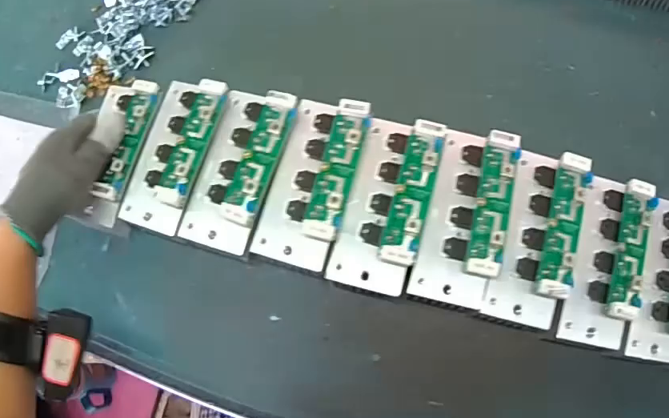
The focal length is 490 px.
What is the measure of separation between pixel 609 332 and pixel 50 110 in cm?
58.5

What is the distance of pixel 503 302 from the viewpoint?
33.9 cm

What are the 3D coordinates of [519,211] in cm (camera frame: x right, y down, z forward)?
(13.8, 0.3, 35.0)

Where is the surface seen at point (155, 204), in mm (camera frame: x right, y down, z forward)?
(-145, -3, 382)

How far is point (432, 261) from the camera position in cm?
35.3

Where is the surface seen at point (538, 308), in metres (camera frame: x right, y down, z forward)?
(0.150, 0.074, 0.335)

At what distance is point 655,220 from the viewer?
33.5cm

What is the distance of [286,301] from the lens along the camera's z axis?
406mm

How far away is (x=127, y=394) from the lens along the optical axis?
779mm

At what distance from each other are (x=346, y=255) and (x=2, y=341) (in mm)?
259

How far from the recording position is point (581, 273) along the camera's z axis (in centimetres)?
33.6

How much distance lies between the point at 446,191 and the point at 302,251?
116 mm

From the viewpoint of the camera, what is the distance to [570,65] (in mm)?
435

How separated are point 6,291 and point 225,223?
176mm

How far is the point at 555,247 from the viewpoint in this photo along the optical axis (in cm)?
33.4

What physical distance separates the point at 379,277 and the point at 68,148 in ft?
0.865

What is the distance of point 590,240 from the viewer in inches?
13.51
